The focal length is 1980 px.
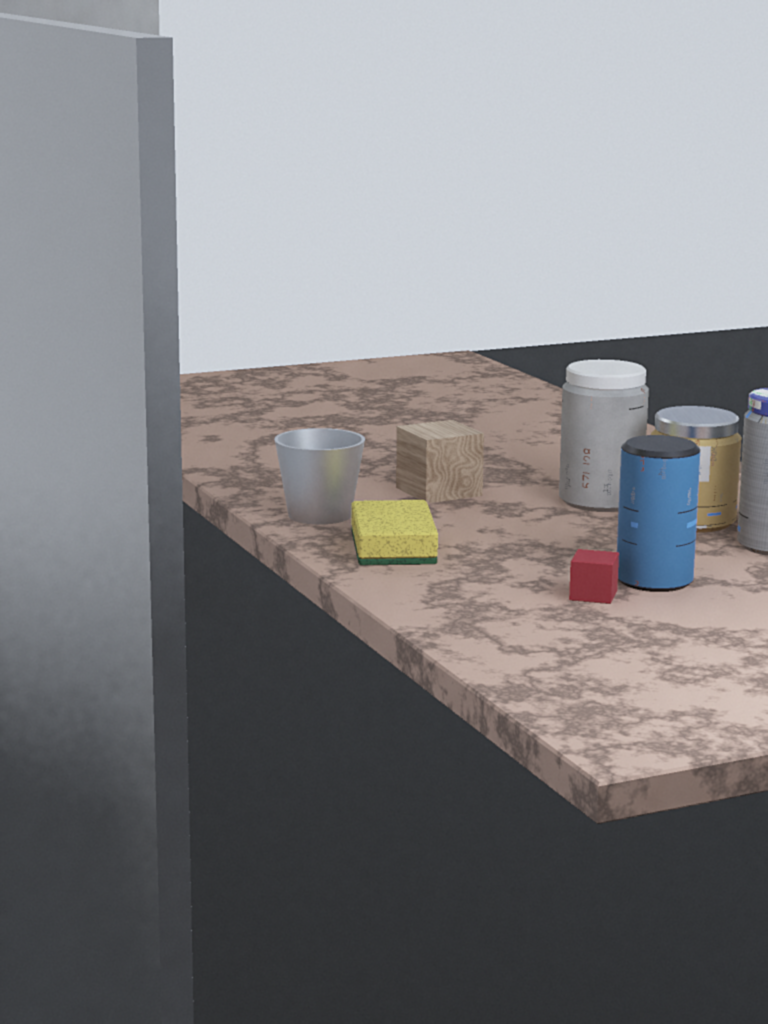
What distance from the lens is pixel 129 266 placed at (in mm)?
1079

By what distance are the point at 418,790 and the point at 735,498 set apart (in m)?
1.522

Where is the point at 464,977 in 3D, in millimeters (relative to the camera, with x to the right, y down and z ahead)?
(109, 629, 2675)

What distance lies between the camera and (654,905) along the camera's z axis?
288.0 cm

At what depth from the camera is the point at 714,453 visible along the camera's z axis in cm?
181.0

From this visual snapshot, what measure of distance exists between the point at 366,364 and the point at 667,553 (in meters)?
0.966

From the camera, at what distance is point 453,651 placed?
1523 millimetres

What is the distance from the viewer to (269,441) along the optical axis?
7.080 feet

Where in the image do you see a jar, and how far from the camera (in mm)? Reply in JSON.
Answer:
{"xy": [599, 429], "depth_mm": 1872}

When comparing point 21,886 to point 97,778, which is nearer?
point 97,778

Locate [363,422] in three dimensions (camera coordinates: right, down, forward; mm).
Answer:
(-23, -102, 2247)

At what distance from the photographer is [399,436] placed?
195.8 centimetres

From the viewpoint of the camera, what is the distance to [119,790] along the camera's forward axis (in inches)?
47.87

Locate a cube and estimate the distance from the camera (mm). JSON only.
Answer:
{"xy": [439, 461], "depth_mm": 1920}

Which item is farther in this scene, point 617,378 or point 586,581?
point 617,378

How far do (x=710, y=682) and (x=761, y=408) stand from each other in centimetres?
36.1

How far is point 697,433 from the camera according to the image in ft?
5.929

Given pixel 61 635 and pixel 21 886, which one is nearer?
pixel 61 635

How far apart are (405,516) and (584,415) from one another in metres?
0.220
